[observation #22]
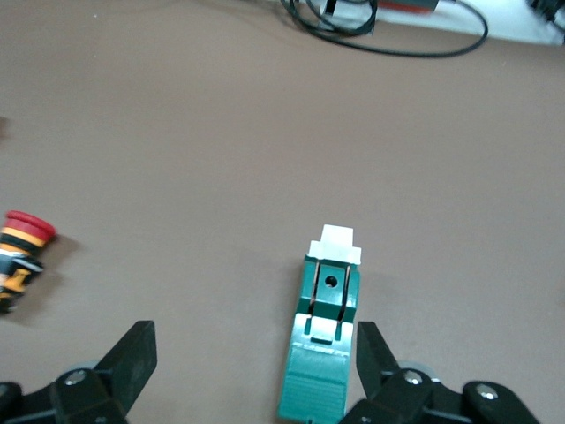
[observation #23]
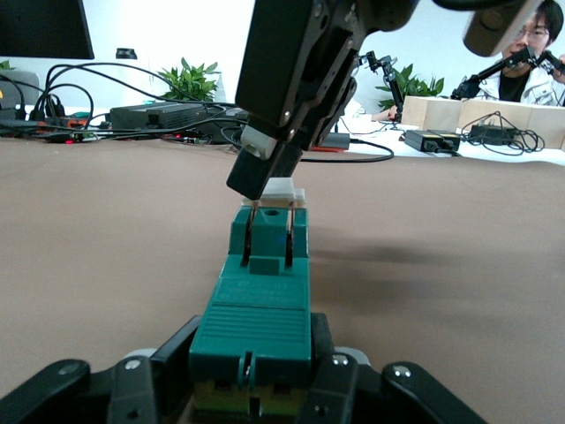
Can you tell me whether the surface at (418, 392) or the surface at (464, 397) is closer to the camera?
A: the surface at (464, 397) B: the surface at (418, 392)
B: the surface at (418, 392)
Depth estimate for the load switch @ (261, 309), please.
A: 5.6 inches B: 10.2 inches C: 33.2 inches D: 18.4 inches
A: 5.6 inches
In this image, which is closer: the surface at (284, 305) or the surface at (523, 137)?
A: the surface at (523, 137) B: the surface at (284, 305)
B: the surface at (284, 305)
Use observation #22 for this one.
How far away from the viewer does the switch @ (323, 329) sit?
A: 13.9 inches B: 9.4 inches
B: 9.4 inches
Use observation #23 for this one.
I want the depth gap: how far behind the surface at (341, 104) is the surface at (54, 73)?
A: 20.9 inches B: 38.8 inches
A: 20.9 inches
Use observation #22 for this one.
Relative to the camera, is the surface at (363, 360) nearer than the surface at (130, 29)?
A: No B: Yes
B: Yes
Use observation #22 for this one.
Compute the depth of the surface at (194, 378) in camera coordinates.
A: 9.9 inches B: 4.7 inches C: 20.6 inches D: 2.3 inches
A: 9.9 inches
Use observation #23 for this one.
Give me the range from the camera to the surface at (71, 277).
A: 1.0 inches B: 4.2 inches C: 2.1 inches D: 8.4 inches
D: 8.4 inches
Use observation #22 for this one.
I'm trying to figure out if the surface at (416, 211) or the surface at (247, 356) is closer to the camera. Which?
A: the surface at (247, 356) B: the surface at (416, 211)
A: the surface at (247, 356)
